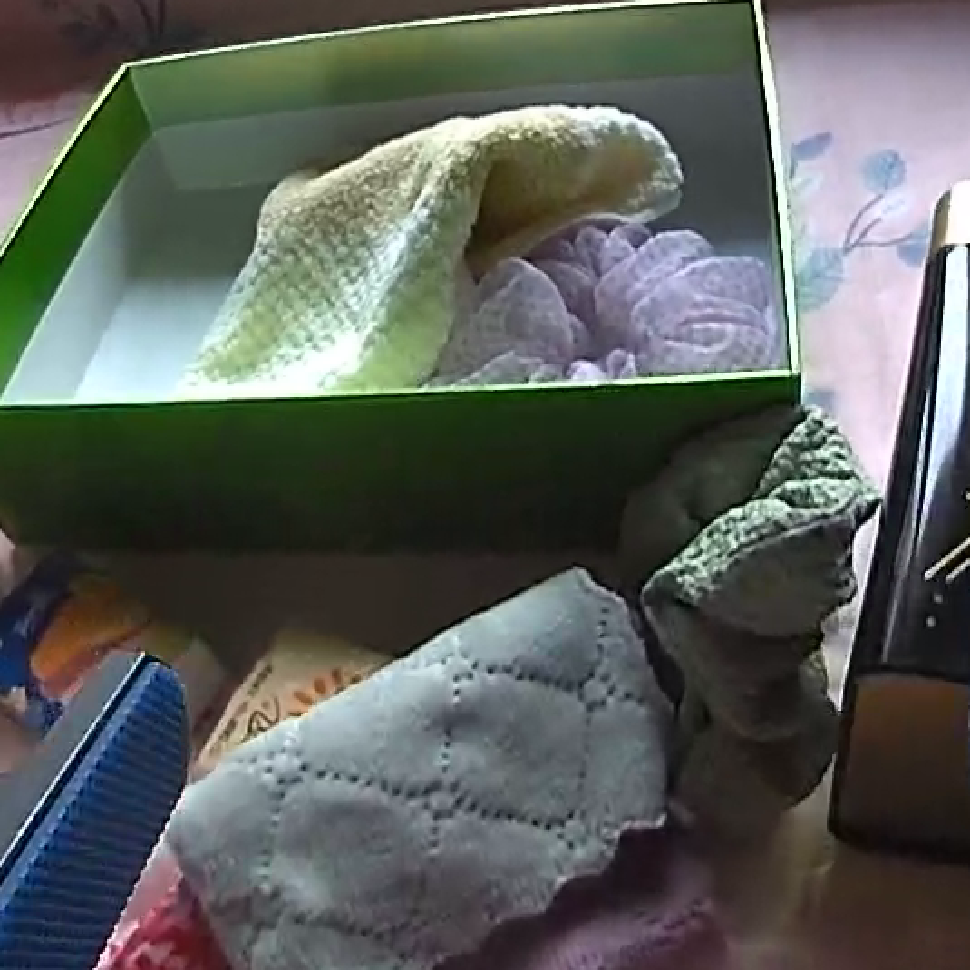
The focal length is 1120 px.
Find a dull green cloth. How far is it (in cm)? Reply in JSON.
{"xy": [737, 544], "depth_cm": 23.7}
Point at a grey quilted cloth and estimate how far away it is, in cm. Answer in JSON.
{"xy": [414, 814], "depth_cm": 22.3}
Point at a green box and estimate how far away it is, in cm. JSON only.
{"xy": [71, 332], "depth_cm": 40.2}
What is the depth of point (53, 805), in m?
0.08
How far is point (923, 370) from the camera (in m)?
0.24
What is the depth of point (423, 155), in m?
0.39
